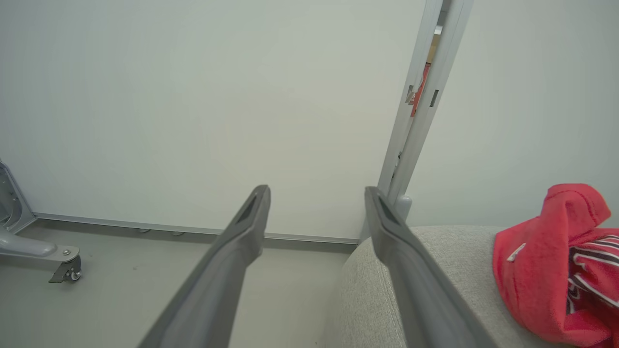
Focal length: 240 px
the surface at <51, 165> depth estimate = 21.4 in.
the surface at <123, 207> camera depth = 24.1 in.
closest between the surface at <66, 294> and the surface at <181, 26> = The surface at <181, 26>.
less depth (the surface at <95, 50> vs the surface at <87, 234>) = The surface at <95, 50>.
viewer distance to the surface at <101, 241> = 27.1 in.
